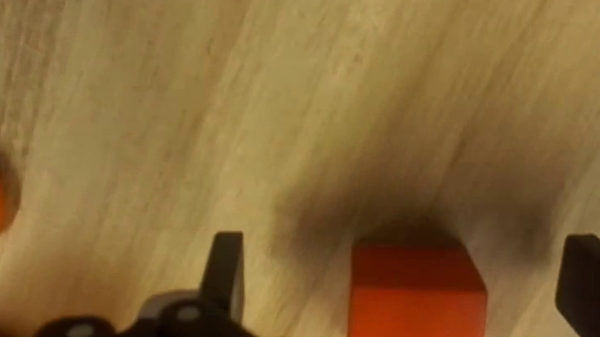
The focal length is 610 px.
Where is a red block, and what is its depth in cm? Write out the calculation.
Pixel: (417, 335)
Opposite edges: (349, 319), (485, 319)
Apparent span = 485 - 349 = 136 px
True span: about 3.3 cm
Depth = focal length * true span / apparent span = 610 * 3.3 / 136 = 14.8 cm
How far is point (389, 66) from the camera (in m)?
0.160
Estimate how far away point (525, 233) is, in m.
0.169
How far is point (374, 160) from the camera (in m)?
0.167
